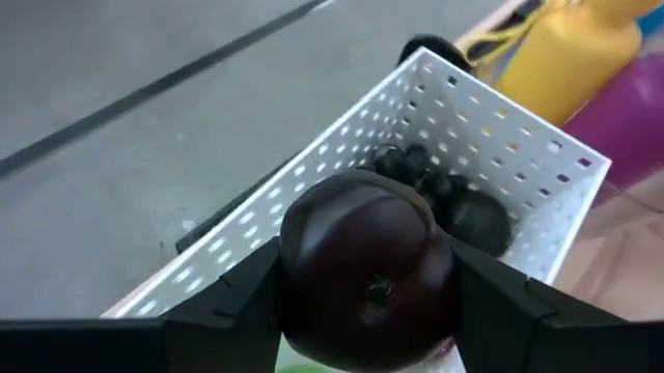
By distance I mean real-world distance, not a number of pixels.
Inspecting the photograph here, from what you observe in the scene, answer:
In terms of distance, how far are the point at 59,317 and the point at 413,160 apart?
1207 mm

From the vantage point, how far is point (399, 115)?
288mm

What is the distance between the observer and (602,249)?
1.021 feet

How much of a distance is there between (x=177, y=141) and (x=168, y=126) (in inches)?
3.40

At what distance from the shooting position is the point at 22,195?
3.800ft

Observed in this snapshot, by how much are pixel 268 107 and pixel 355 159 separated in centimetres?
125.9

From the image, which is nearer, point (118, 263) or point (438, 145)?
point (438, 145)

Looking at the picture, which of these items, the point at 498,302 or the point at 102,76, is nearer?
the point at 498,302

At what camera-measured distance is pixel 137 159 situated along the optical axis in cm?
126.3

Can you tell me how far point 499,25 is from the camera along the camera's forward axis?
42.9cm

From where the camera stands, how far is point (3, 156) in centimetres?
122.0

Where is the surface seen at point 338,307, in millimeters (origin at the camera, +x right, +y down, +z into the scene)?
(1, 28, 79)

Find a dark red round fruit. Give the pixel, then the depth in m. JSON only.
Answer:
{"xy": [369, 263], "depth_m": 0.079}

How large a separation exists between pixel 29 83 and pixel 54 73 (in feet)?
0.324

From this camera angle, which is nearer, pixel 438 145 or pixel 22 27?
pixel 438 145

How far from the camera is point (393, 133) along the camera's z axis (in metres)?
0.300

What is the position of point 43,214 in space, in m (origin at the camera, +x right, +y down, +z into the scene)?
(-0.992, 0.086, 1.130)

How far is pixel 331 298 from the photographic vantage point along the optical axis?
7.9cm
